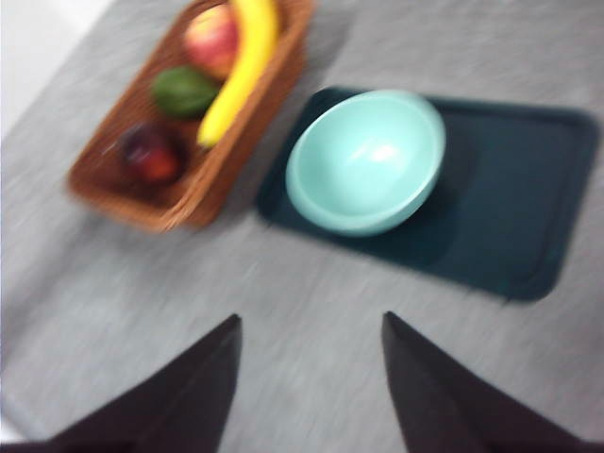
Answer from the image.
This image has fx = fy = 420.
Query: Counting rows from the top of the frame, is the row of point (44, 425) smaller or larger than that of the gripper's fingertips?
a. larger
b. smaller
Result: a
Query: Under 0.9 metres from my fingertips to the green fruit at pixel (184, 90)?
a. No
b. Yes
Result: b
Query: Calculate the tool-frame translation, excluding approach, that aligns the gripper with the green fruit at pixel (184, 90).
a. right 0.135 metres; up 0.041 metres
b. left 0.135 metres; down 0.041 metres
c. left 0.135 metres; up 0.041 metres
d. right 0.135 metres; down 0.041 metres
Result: c
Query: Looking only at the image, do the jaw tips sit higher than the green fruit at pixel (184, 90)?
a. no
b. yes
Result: a
